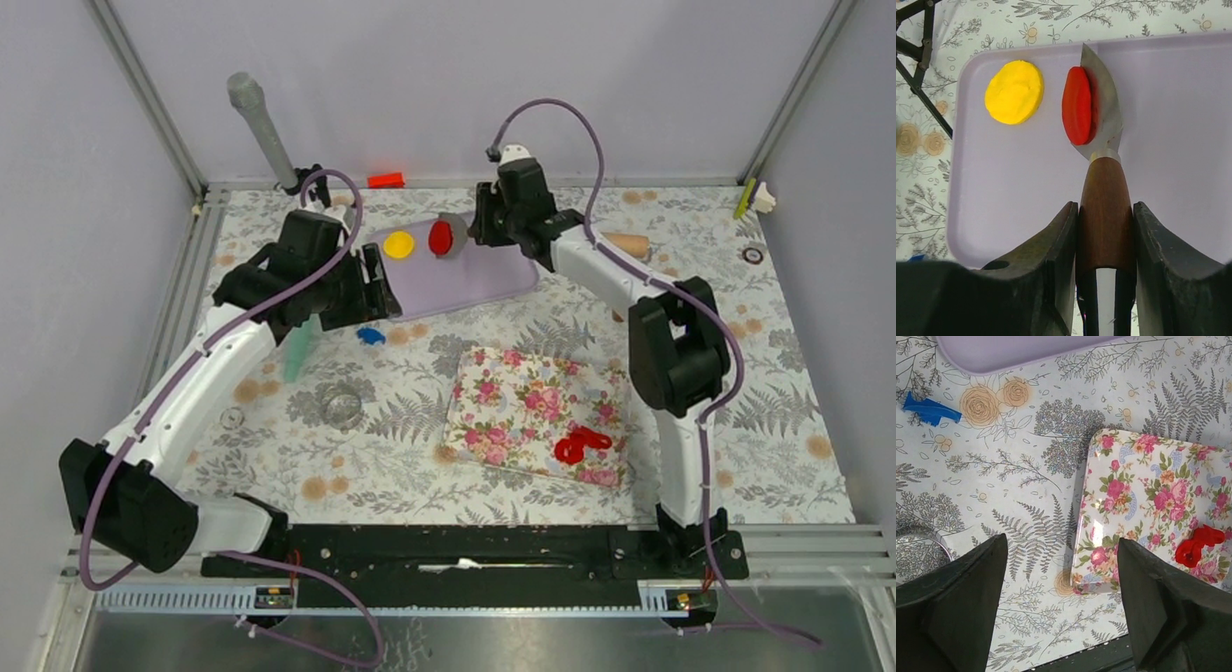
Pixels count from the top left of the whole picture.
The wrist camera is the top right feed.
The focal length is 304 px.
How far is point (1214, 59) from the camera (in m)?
0.261
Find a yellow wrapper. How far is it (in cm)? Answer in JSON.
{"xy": [1014, 92], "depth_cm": 29.9}
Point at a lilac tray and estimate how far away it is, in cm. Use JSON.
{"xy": [1199, 140], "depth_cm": 25.9}
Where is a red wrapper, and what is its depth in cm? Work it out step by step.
Pixel: (1076, 105)
Edge pixels: (1078, 66), (1078, 145)
Size in the image = 145 - 66 = 79 px
Physical size: about 6.2 cm
Distance = focal length * physical size / size in the image = 304 * 6.2 / 79 = 23.9 cm
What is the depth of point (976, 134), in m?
0.316
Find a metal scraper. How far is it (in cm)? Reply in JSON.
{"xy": [1105, 112], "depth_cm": 21.7}
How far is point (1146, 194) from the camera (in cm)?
26.6
